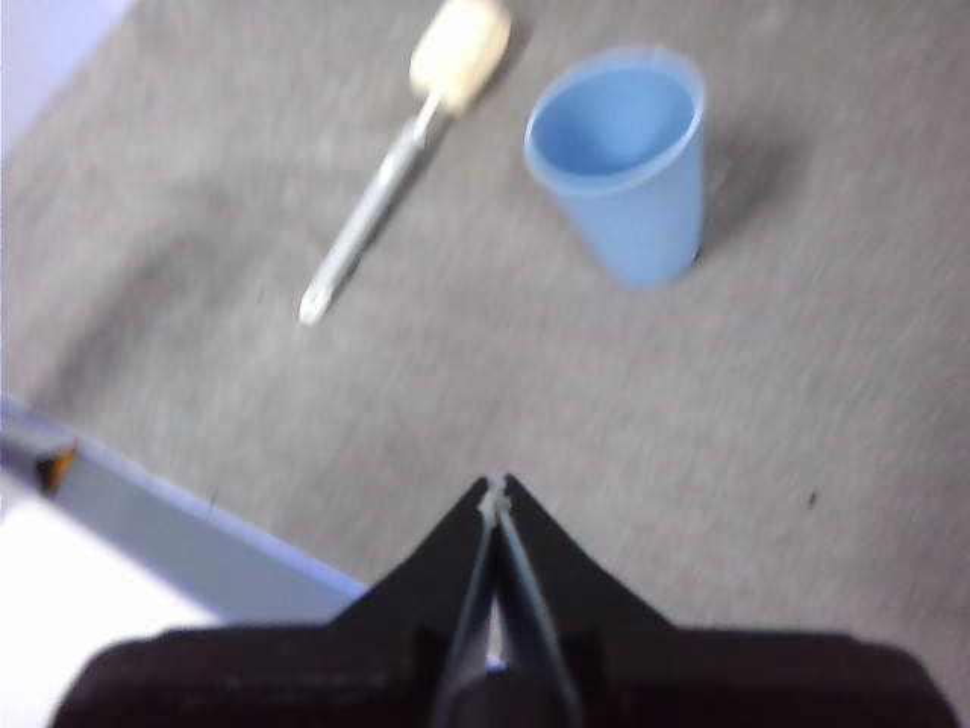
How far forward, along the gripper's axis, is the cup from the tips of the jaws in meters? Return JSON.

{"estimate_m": 0.269}

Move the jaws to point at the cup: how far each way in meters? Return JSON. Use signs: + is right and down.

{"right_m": 0.063, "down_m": -0.053}

